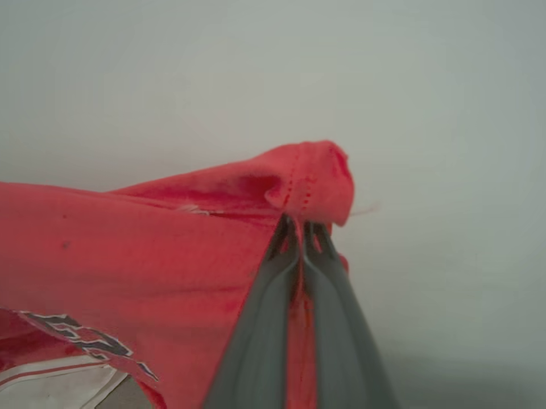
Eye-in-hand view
Q1. Kindly provide the distance between the surface at (411, 219) and the surface at (374, 137).
A1. roughly 3 inches

Q2. Distance of the surface at (478, 280) from camera < 5 inches? (yes/no)
A2. no

Q3. Estimate how far from the lens the surface at (411, 219) is.
A3. roughly 10 inches

Q4. is the surface at (374, 137) nearer to camera compared to the surface at (542, 304)
(yes/no)
A4. yes

